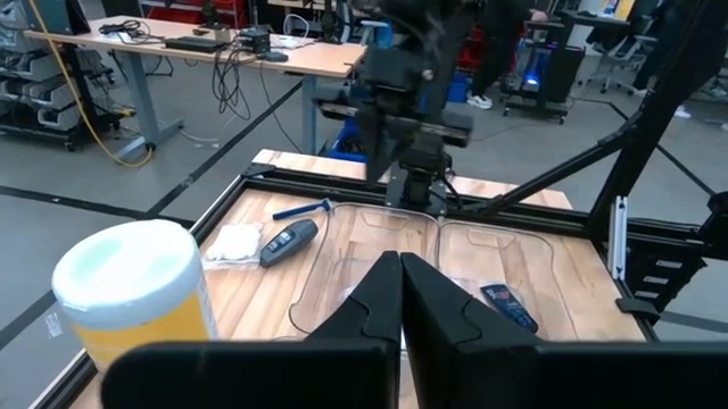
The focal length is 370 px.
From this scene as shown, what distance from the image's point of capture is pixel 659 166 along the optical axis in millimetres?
3163

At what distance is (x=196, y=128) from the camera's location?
3002 mm

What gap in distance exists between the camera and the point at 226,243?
24.87 inches

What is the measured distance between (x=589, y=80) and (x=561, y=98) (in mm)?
1174

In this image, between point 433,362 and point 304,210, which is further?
point 304,210

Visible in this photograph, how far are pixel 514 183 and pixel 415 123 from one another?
253.3cm

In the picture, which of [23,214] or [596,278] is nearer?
[596,278]

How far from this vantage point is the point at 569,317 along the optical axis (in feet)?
1.874

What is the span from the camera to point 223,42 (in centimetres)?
210.0

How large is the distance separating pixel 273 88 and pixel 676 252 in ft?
12.683

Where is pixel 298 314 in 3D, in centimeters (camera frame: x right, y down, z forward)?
(-9.9, 15.5, 53.3)

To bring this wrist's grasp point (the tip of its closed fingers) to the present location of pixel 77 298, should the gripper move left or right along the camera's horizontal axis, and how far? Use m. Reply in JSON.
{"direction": "left", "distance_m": 0.227}

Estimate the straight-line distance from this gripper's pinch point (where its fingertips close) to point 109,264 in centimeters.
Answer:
29.3

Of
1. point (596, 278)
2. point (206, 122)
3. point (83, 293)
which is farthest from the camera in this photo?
point (206, 122)

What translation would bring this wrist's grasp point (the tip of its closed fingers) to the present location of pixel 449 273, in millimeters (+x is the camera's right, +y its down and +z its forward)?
(132, 93, 521)

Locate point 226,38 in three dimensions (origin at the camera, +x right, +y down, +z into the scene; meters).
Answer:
(-0.827, -1.003, 2.160)

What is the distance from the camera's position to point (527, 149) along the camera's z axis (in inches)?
126.90

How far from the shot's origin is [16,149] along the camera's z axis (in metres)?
2.480

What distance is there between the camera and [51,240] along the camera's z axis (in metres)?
1.812

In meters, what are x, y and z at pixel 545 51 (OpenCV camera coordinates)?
(1.854, -1.623, 3.795)

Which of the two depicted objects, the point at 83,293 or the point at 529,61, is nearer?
the point at 83,293

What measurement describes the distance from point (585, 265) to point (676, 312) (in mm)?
1604

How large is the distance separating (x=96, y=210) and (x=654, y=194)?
375.0 centimetres

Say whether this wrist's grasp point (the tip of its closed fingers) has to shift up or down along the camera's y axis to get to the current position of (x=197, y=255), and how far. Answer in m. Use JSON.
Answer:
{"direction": "down", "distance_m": 0.024}

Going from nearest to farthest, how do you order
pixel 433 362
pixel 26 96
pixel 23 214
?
pixel 433 362
pixel 23 214
pixel 26 96

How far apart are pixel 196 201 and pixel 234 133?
99.1cm

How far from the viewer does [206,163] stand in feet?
8.465
